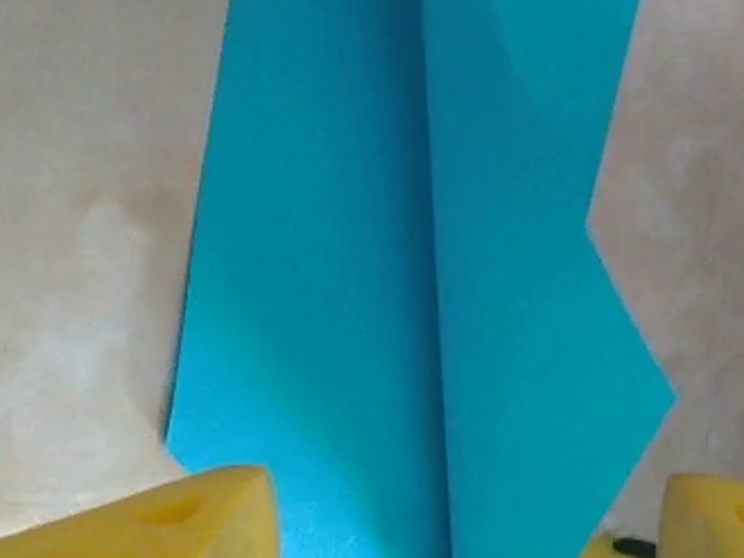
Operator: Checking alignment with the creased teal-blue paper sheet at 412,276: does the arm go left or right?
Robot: left
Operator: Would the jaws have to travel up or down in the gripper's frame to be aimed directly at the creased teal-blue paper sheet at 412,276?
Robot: down
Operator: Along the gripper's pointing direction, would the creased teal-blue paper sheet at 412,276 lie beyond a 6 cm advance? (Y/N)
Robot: Y
